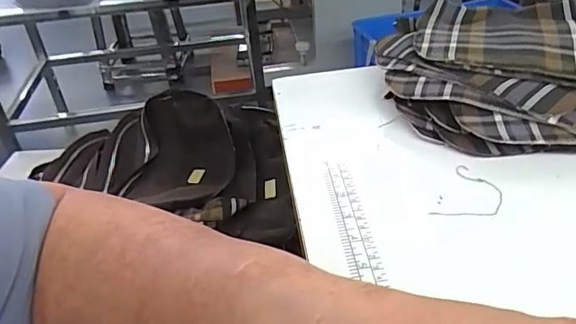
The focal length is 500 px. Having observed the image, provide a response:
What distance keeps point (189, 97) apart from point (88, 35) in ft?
5.447

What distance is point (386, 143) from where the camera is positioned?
18.15 inches

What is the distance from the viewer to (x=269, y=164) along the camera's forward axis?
0.683 m

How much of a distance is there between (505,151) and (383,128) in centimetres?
11.2

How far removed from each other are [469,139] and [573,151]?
84 millimetres

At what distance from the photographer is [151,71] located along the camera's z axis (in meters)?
2.267

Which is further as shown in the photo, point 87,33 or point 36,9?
point 87,33

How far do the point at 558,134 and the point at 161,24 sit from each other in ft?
6.429

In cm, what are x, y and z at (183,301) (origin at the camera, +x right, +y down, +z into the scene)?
(-4.0, 5.3, 19.7)

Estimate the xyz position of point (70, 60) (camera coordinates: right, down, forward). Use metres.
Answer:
(-0.905, -0.425, 2.115)

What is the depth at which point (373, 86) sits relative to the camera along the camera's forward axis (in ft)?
1.756

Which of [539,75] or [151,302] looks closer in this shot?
[151,302]

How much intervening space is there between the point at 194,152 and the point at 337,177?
35.7 centimetres

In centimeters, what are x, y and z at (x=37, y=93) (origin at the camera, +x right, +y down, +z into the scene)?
(-103.1, -28.4, 210.4)

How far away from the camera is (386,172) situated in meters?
0.430

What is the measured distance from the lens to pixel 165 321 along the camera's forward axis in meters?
0.203

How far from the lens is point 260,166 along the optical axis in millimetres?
689

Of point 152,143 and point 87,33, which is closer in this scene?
point 152,143

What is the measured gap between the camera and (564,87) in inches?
16.75

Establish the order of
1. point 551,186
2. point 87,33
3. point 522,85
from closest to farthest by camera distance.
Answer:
point 551,186 < point 522,85 < point 87,33

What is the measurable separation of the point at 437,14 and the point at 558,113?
191 millimetres

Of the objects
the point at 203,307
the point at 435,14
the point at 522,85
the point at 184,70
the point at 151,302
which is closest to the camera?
the point at 203,307

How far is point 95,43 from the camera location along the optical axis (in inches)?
83.28
